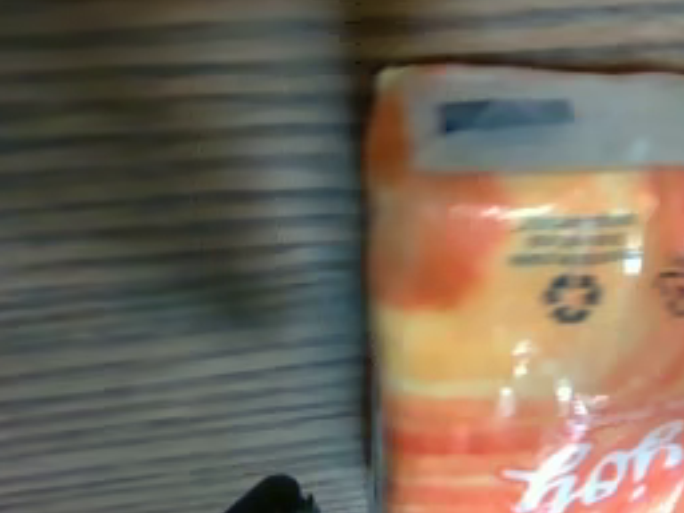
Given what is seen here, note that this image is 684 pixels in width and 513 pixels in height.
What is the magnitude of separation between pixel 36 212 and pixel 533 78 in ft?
0.182

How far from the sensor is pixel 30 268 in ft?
0.353

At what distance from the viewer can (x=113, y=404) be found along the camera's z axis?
121mm

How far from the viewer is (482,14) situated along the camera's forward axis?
0.280ft

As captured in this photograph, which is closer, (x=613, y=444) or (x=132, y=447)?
(x=613, y=444)

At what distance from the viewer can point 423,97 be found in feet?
0.276

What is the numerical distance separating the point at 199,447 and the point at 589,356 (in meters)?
0.064

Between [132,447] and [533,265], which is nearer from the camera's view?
[533,265]

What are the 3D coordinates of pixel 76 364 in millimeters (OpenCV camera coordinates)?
(-31, 13, 117)

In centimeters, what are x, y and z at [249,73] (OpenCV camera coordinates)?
(-0.9, -1.9, 9.1)

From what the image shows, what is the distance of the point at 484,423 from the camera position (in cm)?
8.4

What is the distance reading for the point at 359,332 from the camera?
0.112m

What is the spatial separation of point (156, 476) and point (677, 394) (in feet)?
0.251

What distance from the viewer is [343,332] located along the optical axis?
0.367 feet

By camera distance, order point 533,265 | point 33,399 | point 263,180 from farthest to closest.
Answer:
1. point 33,399
2. point 263,180
3. point 533,265

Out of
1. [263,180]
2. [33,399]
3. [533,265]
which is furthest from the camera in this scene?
[33,399]

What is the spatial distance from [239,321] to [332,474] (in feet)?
0.101

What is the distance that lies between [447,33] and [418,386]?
0.115 feet

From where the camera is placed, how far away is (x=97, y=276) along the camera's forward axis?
0.108m

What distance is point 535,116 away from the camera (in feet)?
0.263

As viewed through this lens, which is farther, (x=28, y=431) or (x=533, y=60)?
(x=28, y=431)

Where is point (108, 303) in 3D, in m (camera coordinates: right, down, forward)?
(-0.026, 0.005, 0.110)
